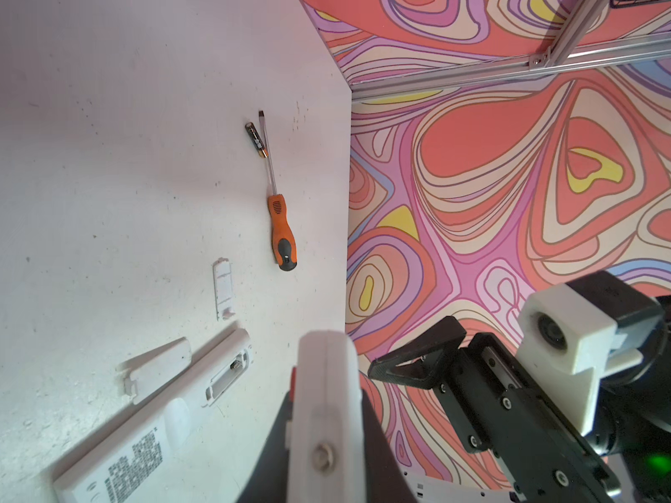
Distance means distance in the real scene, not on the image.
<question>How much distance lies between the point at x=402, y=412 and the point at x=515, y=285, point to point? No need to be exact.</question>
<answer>Estimated: 42 centimetres.</answer>
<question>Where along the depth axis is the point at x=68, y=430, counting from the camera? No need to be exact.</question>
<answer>Approximately 18 centimetres.</answer>
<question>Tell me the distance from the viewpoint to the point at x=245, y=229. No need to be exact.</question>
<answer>Somewhere near 34 centimetres.</answer>
